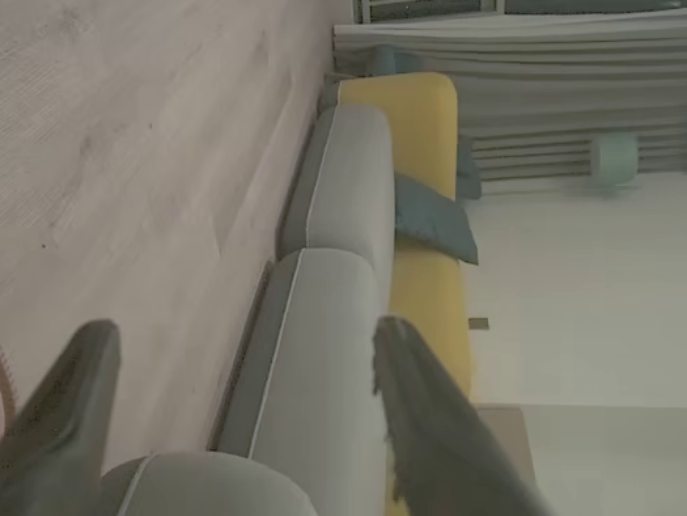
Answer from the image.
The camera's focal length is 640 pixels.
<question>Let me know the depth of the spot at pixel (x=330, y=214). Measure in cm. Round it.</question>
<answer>About 224 centimeters.</answer>
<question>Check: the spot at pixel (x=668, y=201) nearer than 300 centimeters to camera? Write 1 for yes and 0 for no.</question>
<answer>0</answer>
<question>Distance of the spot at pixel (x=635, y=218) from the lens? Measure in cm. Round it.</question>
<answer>About 413 centimeters.</answer>
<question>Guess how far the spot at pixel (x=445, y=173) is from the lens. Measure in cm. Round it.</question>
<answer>About 342 centimeters.</answer>
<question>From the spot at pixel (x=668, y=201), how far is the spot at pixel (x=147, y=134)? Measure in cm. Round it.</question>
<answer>About 395 centimeters.</answer>
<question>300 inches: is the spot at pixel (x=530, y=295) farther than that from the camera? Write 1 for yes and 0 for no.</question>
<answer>0</answer>
